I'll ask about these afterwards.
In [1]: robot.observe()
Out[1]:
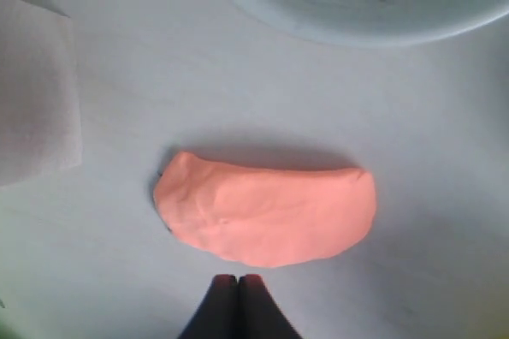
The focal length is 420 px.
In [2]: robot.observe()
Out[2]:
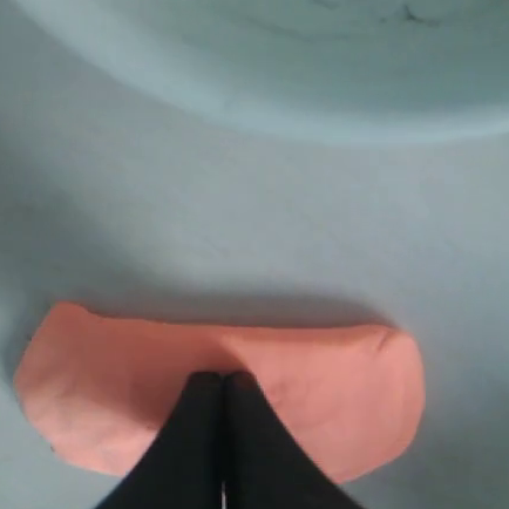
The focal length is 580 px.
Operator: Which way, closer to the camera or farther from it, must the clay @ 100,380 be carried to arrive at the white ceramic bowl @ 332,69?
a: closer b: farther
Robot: a: closer
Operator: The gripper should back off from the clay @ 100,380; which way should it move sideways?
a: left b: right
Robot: b: right
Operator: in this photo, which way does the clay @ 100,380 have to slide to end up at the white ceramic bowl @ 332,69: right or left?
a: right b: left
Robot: a: right
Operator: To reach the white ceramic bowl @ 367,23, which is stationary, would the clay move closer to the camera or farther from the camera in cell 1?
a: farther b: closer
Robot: b: closer
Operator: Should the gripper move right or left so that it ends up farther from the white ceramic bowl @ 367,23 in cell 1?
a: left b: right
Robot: a: left
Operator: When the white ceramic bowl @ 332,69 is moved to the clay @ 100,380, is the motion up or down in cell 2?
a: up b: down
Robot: b: down
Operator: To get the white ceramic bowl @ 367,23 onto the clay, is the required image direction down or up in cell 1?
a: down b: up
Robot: a: down
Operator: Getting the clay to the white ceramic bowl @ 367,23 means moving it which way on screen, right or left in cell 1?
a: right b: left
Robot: a: right
